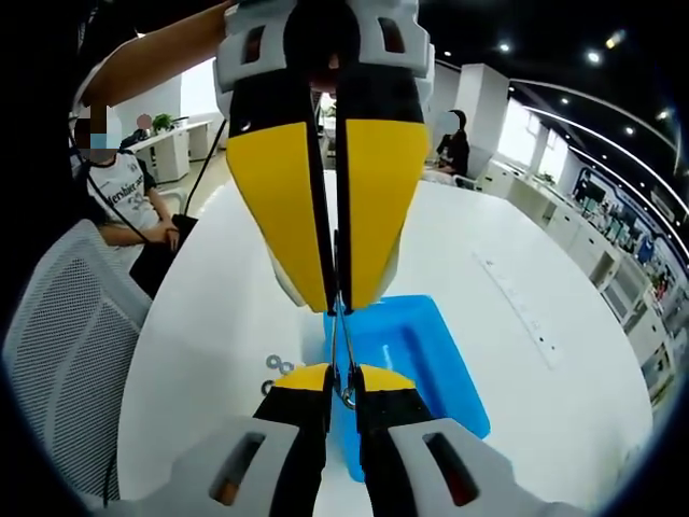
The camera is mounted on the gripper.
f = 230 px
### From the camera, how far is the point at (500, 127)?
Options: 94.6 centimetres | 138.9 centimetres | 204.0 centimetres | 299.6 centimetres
299.6 centimetres

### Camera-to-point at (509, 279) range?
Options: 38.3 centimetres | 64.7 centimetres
38.3 centimetres

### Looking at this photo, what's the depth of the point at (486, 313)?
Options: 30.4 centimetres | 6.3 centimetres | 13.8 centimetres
30.4 centimetres

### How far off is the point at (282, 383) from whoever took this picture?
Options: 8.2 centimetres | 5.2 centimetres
8.2 centimetres

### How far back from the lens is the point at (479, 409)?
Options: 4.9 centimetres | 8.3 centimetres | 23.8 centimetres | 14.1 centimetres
14.1 centimetres

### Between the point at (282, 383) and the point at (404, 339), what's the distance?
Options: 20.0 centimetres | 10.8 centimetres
20.0 centimetres

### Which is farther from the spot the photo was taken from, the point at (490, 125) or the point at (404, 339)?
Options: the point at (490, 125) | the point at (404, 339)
the point at (490, 125)

